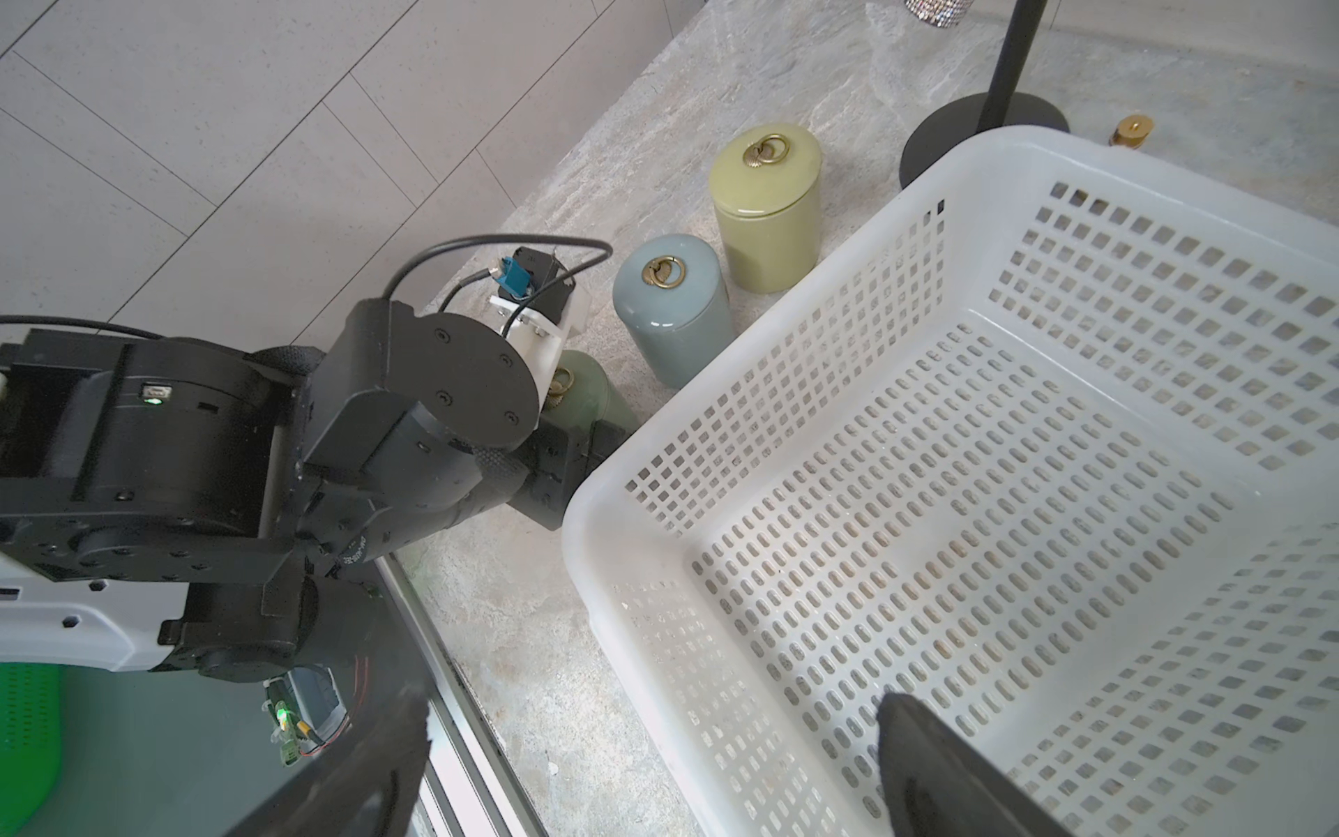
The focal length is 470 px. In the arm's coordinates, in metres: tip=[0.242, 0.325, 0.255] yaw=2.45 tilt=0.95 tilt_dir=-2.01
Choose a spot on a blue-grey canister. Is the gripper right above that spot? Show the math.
Blue-grey canister: at (671, 303)
Going straight down, the gripper lands at: (777, 690)
Offset right in the image ~ -0.036 m
Offset up in the image ~ 0.218 m
Image right, in the arm's axes = (cos(yaw), sin(yaw)) = (cos(2.45), sin(2.45)) = (-0.770, 0.638)
Image up, in the arm's axes = (-sin(yaw), cos(yaw)) = (-0.638, -0.770)
Move = offset right * image right + offset up * image up = -0.036 * (-0.770, 0.638) + 0.218 * (-0.638, -0.770) = (-0.111, -0.191) m
Target = tip + move = (0.242, 0.325) + (-0.111, -0.191) = (0.131, 0.134) m
Distance to move = sqrt((-0.111)**2 + (-0.191)**2) = 0.221 m
Lined up (within 0.02 m)? 0.221 >= 0.02, so no
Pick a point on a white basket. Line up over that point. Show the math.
White basket: at (983, 492)
Going straight down, the gripper lands at: (777, 690)
Offset right in the image ~ 0.139 m
Offset up in the image ~ 0.106 m
Image right, in the arm's axes = (cos(yaw), sin(yaw)) = (cos(2.45), sin(2.45)) = (-0.770, 0.638)
Image up, in the arm's axes = (-sin(yaw), cos(yaw)) = (-0.638, -0.770)
Move = offset right * image right + offset up * image up = 0.139 * (-0.770, 0.638) + 0.106 * (-0.638, -0.770) = (-0.175, 0.007) m
Target = tip + move = (0.242, 0.325) + (-0.175, 0.007) = (0.067, 0.332) m
Distance to move = sqrt((-0.175)**2 + 0.007**2) = 0.175 m
Lined up before the move (within 0.02 m)? 0.175 >= 0.02, so no
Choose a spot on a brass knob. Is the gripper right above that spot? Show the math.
Brass knob: at (1137, 126)
Going straight down, the gripper lands at: (777, 690)
Offset right in the image ~ 0.265 m
Offset up in the image ~ 0.309 m
Image right, in the arm's axes = (cos(yaw), sin(yaw)) = (cos(2.45), sin(2.45)) = (-0.770, 0.638)
Image up, in the arm's axes = (-sin(yaw), cos(yaw)) = (-0.638, -0.770)
Move = offset right * image right + offset up * image up = 0.265 * (-0.770, 0.638) + 0.309 * (-0.638, -0.770) = (-0.401, -0.069) m
Target = tip + move = (0.242, 0.325) + (-0.401, -0.069) = (-0.159, 0.256) m
Distance to move = sqrt((-0.401)**2 + (-0.069)**2) = 0.407 m
Lined up (within 0.02 m)? 0.407 >= 0.02, so no
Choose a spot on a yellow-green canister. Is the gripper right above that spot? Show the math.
Yellow-green canister: at (764, 169)
Going straight down, the gripper lands at: (777, 690)
Offset right in the image ~ 0.035 m, ignoring height (the point only appears left of the landing spot because of the viewpoint)
Offset up in the image ~ 0.303 m
Image right, in the arm's axes = (cos(yaw), sin(yaw)) = (cos(2.45), sin(2.45)) = (-0.770, 0.638)
Image up, in the arm's axes = (-sin(yaw), cos(yaw)) = (-0.638, -0.770)
Move = offset right * image right + offset up * image up = 0.035 * (-0.770, 0.638) + 0.303 * (-0.638, -0.770) = (-0.220, -0.211) m
Target = tip + move = (0.242, 0.325) + (-0.220, -0.211) = (0.022, 0.114) m
Distance to move = sqrt((-0.220)**2 + (-0.211)**2) = 0.305 m
Lined up (within 0.02 m)? 0.305 >= 0.02, so no
